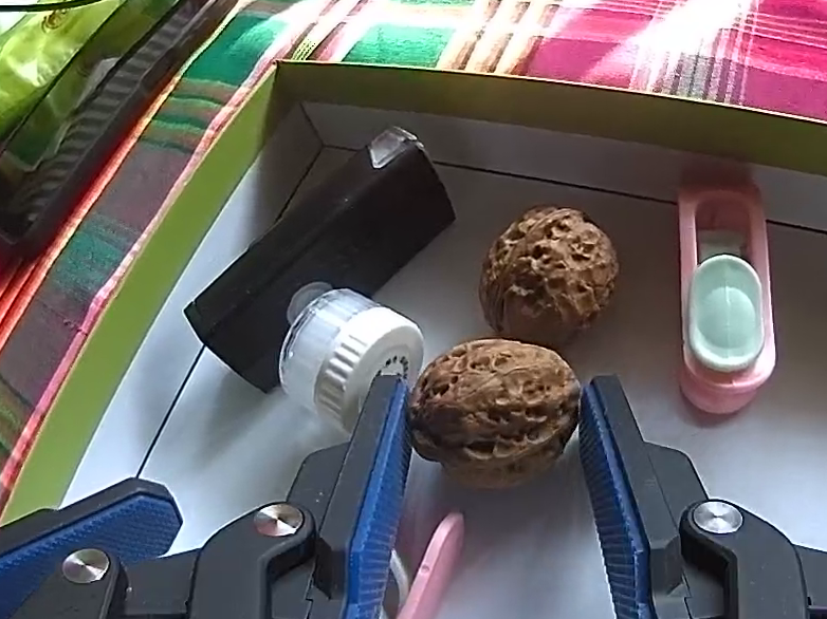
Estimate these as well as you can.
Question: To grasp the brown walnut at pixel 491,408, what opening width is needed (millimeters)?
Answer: 30 millimeters.

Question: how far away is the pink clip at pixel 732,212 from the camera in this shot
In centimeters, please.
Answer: 12.5 centimeters.

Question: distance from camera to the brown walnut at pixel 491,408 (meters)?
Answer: 0.107 meters.

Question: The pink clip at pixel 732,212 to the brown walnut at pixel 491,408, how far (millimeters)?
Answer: 62 millimeters.

